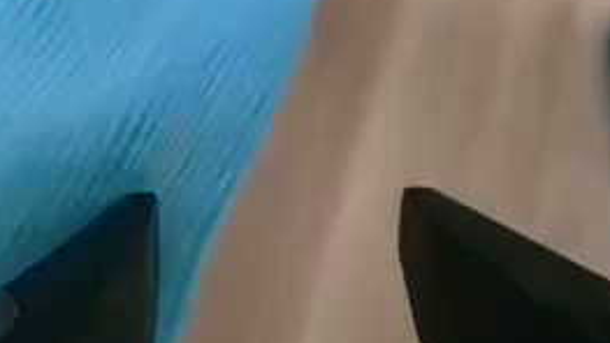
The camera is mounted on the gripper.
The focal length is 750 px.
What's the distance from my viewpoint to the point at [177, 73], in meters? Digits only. 0.125
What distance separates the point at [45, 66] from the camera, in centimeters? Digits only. 10.8
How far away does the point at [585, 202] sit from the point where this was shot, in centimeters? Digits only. 17.3
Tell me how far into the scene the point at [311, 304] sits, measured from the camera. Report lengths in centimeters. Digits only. 14.0
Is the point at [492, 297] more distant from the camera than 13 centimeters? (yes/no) no
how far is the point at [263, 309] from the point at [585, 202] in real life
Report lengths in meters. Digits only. 0.080
